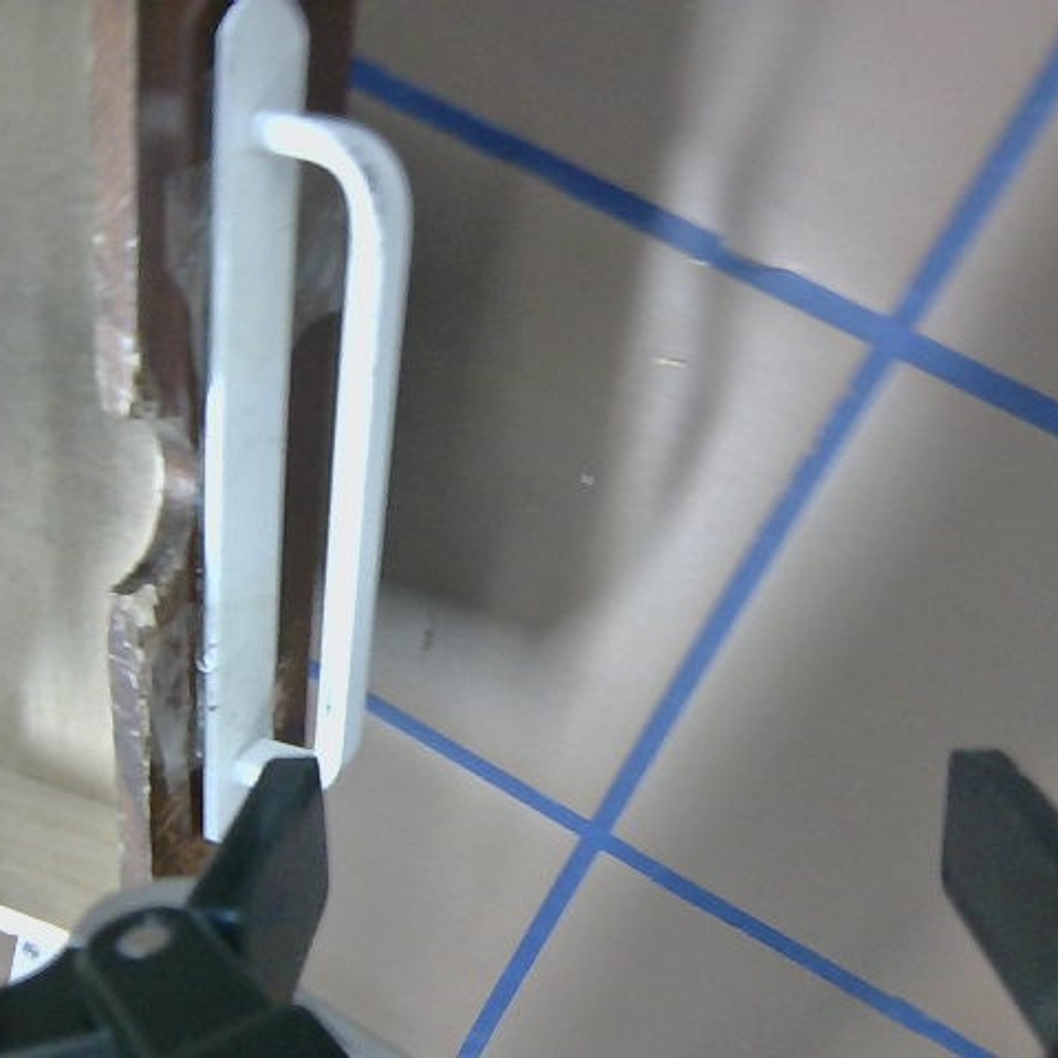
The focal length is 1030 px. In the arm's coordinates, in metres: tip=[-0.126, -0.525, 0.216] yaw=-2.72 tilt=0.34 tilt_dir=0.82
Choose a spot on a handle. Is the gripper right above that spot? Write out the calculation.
Handle: at (263, 38)
Going straight down, the gripper lands at: (798, 438)
Offset right in the image ≈ -0.089 m
Offset up in the image ≈ 0.114 m
Image right, in the arm's axes = (cos(yaw), sin(yaw)) = (cos(-2.72), sin(-2.72)) = (-0.912, -0.409)
Image up, in the arm's axes = (-sin(yaw), cos(yaw)) = (0.409, -0.912)
Move = offset right * image right + offset up * image up = -0.089 * (-0.912, -0.409) + 0.114 * (0.409, -0.912) = (0.128, -0.068) m
Goal = tip + move = (-0.126, -0.525) + (0.128, -0.068) = (0.002, -0.593) m
Length of the move = sqrt(0.128^2 + (-0.068)^2) = 0.145 m
Lined up (within 0.02 m)? 0.145 >= 0.02, so no
